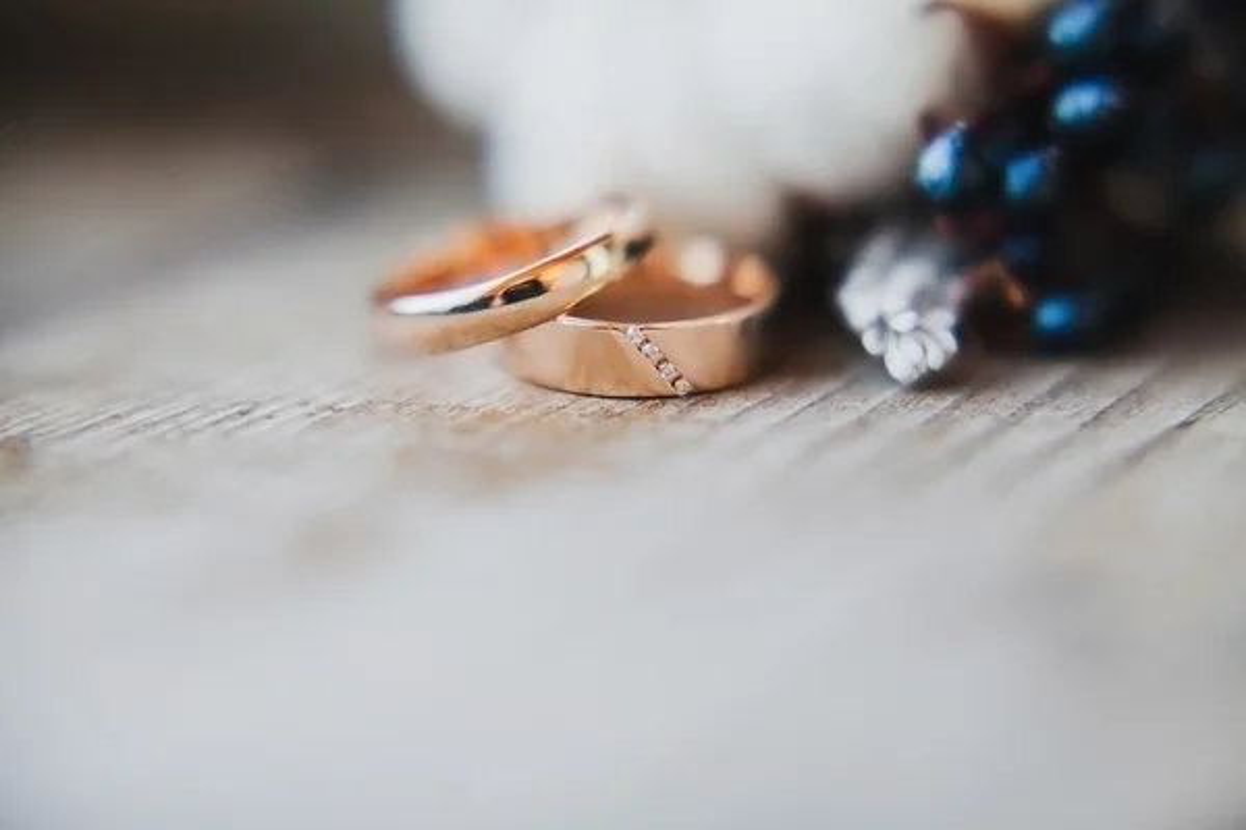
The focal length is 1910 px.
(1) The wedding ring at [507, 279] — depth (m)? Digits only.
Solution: 0.152
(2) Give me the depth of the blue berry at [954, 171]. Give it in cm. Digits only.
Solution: 14.7
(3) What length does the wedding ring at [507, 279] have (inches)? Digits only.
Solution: 0.9
